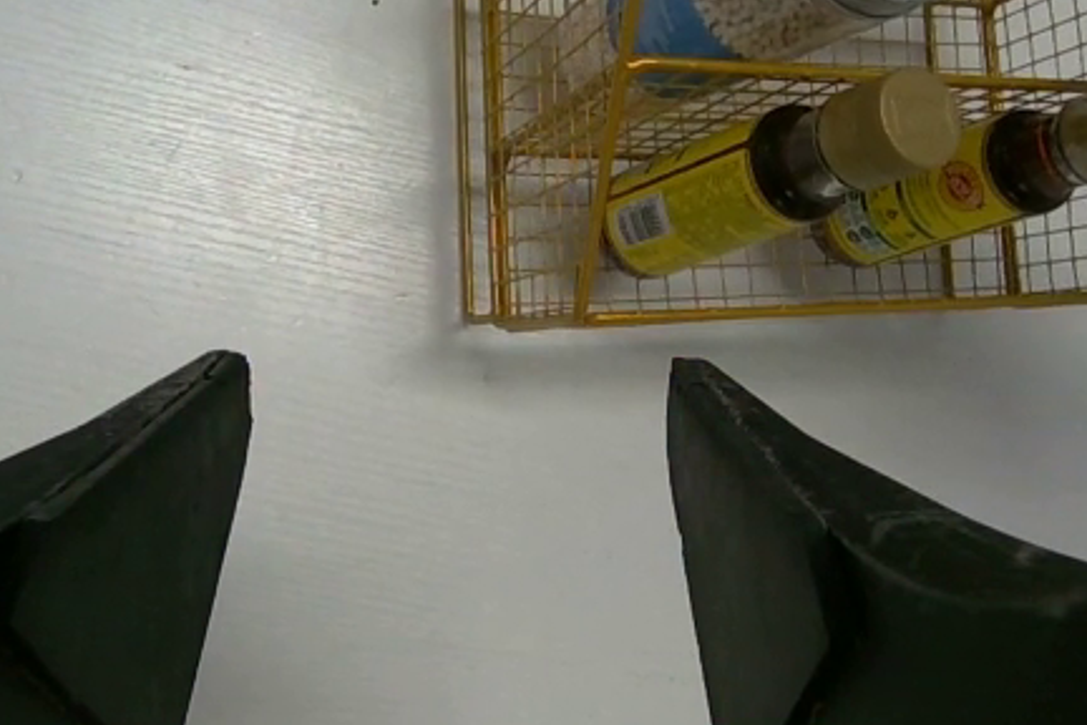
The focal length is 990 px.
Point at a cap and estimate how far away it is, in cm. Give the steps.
Location: (886, 129)
Edges: (820, 152), (953, 106)
Size in the image = √((953 − 820)² + (152 − 106)²) = 141 px
Actual size ≈ 3.6 cm
Distance from the camera = focal length × actual size ÷ size in the image = 990 × 3.6 ÷ 141 = 25.3 cm
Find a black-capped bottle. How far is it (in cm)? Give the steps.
Location: (1020, 164)
Edges: (990, 119), (1020, 218)
Size in the image = √((1020 − 990)² + (218 − 119)²) = 103 px
Actual size ≈ 3.5 cm
Distance from the camera = focal length × actual size ÷ size in the image = 990 × 3.5 ÷ 103 = 33.6 cm
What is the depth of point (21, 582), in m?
0.08
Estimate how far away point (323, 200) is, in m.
0.40
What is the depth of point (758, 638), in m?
0.10
